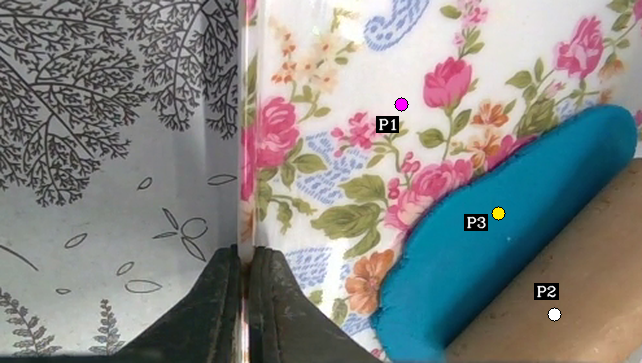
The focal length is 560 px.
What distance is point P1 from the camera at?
15.1 centimeters.
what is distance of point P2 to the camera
18.0 centimeters.
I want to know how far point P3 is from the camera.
18.6 centimeters.
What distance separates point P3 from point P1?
5.9 centimeters.
